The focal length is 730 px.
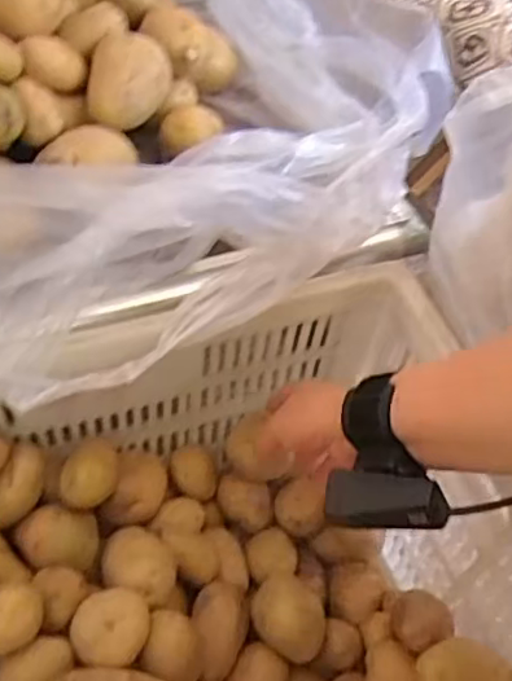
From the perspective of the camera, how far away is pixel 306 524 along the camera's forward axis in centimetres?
63.5

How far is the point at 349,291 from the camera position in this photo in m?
0.549

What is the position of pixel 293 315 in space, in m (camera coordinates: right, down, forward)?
(0.028, -0.019, 0.552)

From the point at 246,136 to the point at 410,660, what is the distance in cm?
37.7

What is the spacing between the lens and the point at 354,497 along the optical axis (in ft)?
1.475

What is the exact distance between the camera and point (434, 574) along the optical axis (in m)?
0.600

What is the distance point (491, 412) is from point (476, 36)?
0.518 meters

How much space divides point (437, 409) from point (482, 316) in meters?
0.112

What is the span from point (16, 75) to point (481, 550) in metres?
0.476

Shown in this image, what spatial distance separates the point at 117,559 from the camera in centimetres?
53.5

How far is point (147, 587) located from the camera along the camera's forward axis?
532mm

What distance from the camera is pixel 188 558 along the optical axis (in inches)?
22.33

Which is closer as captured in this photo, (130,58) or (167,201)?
(167,201)

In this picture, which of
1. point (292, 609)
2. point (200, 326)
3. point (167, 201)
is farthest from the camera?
point (292, 609)

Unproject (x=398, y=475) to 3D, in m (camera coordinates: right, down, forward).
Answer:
(0.086, 0.082, 0.450)

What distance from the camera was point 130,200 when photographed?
0.463 meters

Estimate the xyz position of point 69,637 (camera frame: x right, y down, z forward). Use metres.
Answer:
(-0.124, 0.198, 0.482)

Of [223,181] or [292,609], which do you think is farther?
[292,609]

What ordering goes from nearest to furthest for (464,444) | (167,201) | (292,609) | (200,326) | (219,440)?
(464,444)
(167,201)
(200,326)
(292,609)
(219,440)

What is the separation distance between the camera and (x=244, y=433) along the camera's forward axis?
633 millimetres

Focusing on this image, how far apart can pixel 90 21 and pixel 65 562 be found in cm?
42.2

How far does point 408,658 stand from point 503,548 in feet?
0.338
